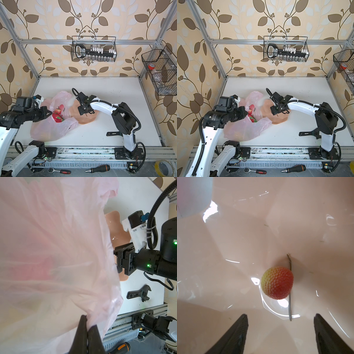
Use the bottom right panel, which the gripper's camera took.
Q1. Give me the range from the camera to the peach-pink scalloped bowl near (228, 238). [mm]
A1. 113 millimetres

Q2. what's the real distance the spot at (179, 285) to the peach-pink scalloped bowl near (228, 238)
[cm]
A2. 6.8 centimetres

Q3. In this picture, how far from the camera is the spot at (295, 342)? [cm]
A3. 13.9 centimetres

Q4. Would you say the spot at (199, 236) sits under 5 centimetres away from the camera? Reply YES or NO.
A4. NO

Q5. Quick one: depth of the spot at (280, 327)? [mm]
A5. 145 millimetres

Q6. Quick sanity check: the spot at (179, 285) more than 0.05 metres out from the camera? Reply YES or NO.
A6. YES

